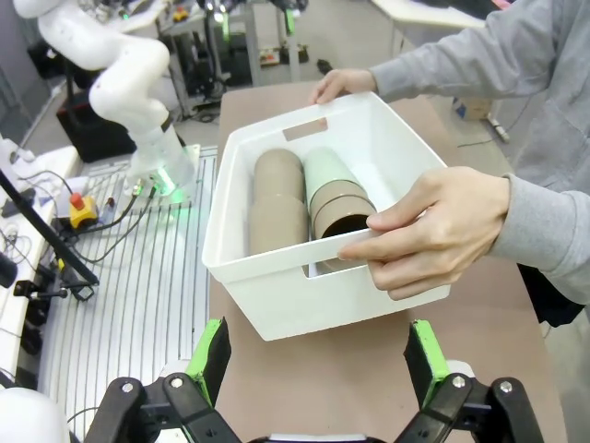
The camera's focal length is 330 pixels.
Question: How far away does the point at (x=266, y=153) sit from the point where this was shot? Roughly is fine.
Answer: approximately 55 cm

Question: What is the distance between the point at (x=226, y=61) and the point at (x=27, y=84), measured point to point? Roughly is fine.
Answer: approximately 244 cm

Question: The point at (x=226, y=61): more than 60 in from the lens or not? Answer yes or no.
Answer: yes

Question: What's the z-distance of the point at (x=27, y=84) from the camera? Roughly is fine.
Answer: approximately 259 cm

